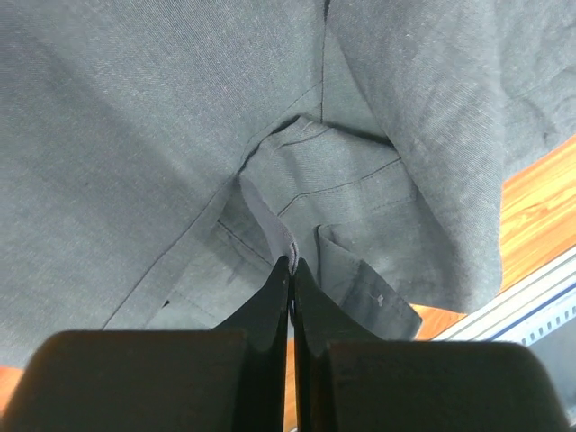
What distance separates the point at <231, 324> from the camera? (Unit: centimeters) Digits only.
=> 8.1
please estimate depth for the point at <23, 277>
(Unit: centimeters) Digits only.
=> 13.8
Let me know the depth of the point at <130, 66>. (Unit: centimeters) Digits only.
=> 11.8
Estimate depth: the point at <400, 220>. (Unit: centimeters) Digits only.
=> 19.5
Estimate the distance from the camera to the point at <7, 275>. (Unit: centimeters) Digits only.
=> 13.4
Give me the direct distance from the point at <282, 85> to the point at <231, 324>. (Unit: centimeters) Digits only.
=> 10.3
